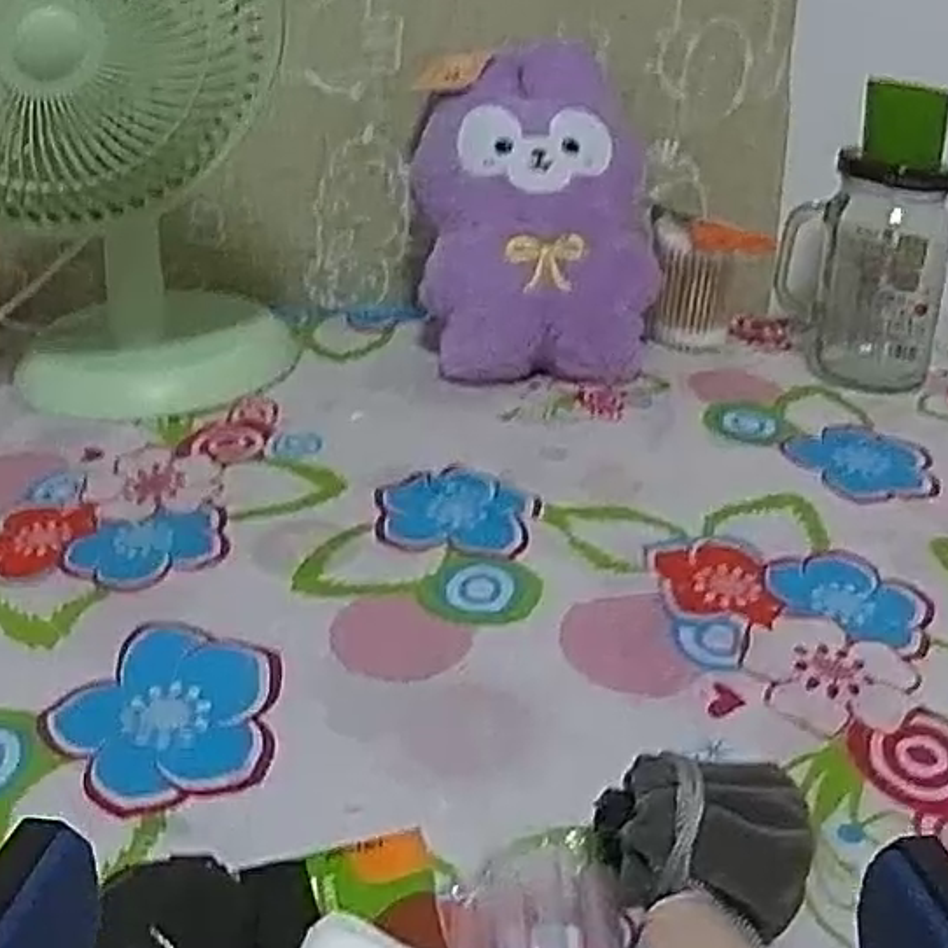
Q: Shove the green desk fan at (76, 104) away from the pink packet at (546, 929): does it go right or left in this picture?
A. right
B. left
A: B.
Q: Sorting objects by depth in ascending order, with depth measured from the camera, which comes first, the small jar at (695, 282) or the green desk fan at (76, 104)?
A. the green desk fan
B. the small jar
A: A.
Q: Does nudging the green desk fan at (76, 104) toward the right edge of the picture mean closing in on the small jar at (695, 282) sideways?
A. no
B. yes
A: B.
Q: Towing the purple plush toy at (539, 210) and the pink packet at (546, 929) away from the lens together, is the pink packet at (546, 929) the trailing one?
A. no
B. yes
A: B.
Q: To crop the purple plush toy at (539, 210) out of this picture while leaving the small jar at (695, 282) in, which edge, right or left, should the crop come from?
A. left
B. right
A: A.
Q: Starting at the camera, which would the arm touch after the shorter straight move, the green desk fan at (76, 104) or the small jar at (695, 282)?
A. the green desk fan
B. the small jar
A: A.
